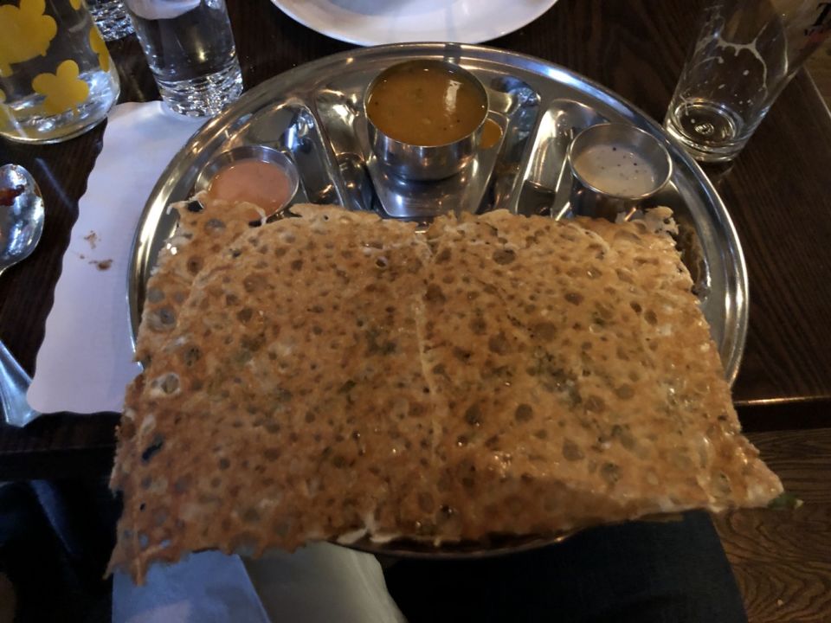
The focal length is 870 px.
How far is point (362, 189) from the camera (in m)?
0.507
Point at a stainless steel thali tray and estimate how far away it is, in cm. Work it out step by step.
Location: (492, 177)
Endpoints: (202, 130), (730, 221)
Size in the image = sqrt((730 - 202)^2 + (221 - 130)^2) = 536 px
Real size ≈ 31.5 cm
Distance from the camera = focal length * real size / size in the image = 870 * 31.5 / 536 = 51.1 cm
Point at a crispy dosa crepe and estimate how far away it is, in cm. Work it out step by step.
Location: (428, 388)
Endpoints: (126, 414), (718, 367)
Size in the image = sqrt((718 - 126)^2 + (414 - 367)^2) = 594 px
Real size ≈ 26.8 cm
Distance from the camera = focal length * real size / size in the image = 870 * 26.8 / 594 = 39.3 cm
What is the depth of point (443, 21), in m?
0.578
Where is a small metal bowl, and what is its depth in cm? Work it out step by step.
Location: (425, 154)
Endpoints: (393, 174), (475, 76)
Size in the image = sqrt((475 - 393)^2 + (174 - 76)^2) = 128 px
Real size ≈ 7.3 cm
Distance from the camera = focal length * real size / size in the image = 870 * 7.3 / 128 = 49.6 cm
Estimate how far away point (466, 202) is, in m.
0.502
